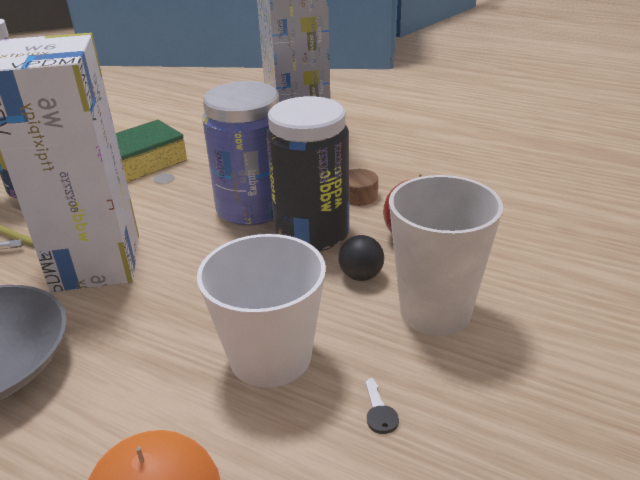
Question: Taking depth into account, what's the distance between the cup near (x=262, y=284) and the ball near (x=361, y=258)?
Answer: 92 millimetres

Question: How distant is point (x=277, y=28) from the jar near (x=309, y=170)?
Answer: 165 millimetres

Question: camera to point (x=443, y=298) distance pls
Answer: 471 millimetres

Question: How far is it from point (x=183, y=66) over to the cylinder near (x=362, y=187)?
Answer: 519 millimetres

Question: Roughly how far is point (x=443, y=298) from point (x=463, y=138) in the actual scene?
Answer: 366 millimetres

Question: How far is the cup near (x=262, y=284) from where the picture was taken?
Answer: 489 millimetres

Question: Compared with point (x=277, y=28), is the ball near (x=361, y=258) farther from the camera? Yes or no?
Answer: no

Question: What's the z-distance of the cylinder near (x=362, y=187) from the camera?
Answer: 649 millimetres

